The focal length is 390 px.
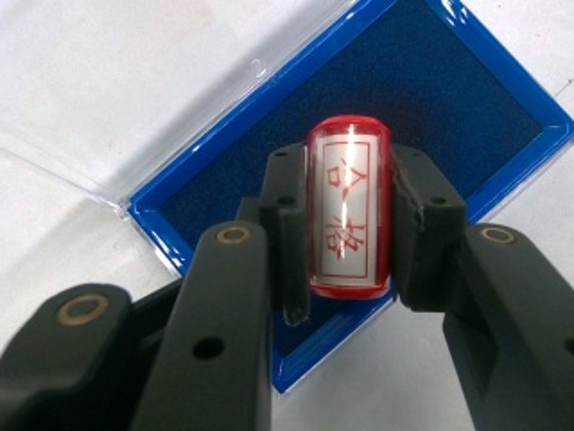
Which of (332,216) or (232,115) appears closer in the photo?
(332,216)

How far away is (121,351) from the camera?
0.206 ft

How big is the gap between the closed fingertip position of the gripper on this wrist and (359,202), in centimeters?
0.9

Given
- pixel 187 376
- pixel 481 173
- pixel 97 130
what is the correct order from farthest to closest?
pixel 97 130 > pixel 481 173 > pixel 187 376

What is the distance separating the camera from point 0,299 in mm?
154

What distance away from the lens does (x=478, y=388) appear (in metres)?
0.070

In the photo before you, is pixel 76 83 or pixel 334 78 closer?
pixel 334 78

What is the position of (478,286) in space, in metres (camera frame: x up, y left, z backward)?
(-0.013, -0.035, -0.069)

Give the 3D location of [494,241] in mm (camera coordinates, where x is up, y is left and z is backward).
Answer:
(-5, -42, -75)

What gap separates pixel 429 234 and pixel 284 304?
0.120 feet

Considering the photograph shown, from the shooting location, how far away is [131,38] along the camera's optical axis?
0.155 metres

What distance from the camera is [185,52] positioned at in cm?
15.2

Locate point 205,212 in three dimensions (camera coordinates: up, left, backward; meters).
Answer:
(0.001, 0.027, -0.134)

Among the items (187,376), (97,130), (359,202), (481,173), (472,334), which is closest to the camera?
(187,376)

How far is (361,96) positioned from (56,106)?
0.116 metres

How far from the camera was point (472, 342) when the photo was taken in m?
0.075

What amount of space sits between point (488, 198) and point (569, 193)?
0.129 ft

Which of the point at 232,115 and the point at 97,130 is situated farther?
the point at 97,130

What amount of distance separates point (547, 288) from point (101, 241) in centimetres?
14.5

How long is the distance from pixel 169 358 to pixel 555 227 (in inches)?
5.53

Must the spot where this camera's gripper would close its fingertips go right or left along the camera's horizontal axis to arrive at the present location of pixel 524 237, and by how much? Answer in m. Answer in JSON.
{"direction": "right", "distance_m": 0.035}

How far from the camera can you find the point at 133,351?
0.068 meters

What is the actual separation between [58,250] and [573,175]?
19.4 centimetres

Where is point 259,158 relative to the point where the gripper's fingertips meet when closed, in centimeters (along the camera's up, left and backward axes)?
(1.5, 2.2, -2.6)

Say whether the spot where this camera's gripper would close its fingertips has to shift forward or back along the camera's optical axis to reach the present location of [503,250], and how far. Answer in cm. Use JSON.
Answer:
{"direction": "back", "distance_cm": 3.5}

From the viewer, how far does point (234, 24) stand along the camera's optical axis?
151 mm

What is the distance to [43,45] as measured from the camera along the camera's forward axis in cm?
15.8
